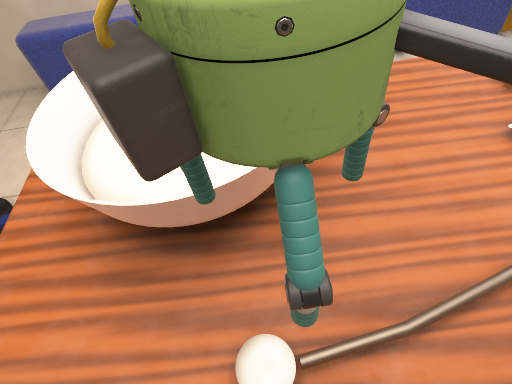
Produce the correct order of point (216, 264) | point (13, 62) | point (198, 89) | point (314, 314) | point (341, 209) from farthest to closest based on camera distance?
point (13, 62) → point (341, 209) → point (216, 264) → point (314, 314) → point (198, 89)

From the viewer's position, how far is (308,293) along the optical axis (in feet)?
0.381

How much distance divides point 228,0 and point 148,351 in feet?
1.426

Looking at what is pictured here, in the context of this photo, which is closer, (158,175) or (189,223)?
(158,175)

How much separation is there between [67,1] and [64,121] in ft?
6.282

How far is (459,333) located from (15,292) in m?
0.604

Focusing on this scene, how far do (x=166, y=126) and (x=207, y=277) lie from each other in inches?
15.64

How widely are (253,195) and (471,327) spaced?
12.11 inches

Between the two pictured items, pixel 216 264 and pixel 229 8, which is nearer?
pixel 229 8

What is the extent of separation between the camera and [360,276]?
435mm

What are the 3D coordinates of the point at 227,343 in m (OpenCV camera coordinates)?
(-0.035, 0.188, 0.401)

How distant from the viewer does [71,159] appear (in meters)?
0.531

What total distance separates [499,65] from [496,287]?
407mm

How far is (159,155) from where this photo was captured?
0.095m

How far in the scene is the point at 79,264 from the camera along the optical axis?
0.499m

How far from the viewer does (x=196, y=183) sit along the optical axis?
0.200 m

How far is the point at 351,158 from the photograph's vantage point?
20.0 cm

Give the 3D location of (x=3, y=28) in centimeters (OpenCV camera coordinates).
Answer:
(-157.9, -102.3, 202.7)

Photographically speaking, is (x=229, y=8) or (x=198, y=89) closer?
(x=229, y=8)

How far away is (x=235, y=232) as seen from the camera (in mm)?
502

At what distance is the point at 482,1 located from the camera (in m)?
1.874

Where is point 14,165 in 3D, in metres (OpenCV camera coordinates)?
(-1.370, -0.150, 1.839)

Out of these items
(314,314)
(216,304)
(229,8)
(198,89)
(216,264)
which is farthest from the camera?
(216,264)
